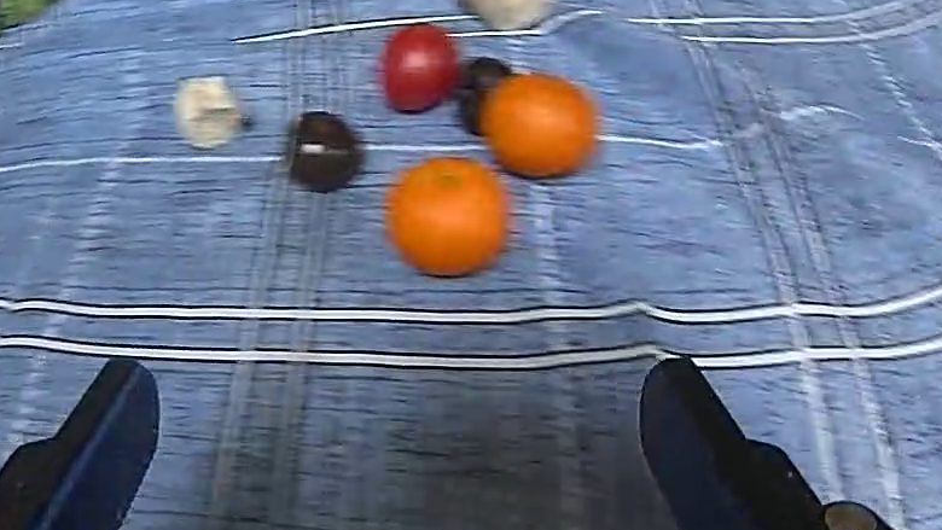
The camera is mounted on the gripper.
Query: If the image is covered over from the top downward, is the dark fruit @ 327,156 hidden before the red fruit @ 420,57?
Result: no
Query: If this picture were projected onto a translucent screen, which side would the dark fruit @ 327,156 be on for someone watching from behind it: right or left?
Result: right
